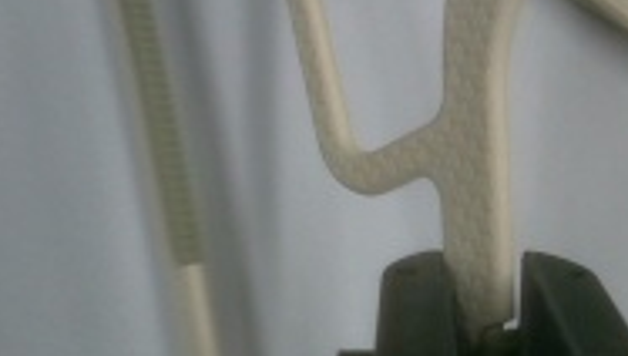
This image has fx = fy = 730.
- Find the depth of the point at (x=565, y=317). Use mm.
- Depth: 77 mm.
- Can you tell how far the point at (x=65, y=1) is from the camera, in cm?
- About 18.1 cm.
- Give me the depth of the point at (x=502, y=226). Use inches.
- Estimated at 3.6 in.
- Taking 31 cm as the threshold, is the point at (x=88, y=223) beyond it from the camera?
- No
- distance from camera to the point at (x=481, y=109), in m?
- Approximately 0.091 m.
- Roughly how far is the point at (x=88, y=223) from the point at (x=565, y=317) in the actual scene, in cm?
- That's roughly 12.1 cm.
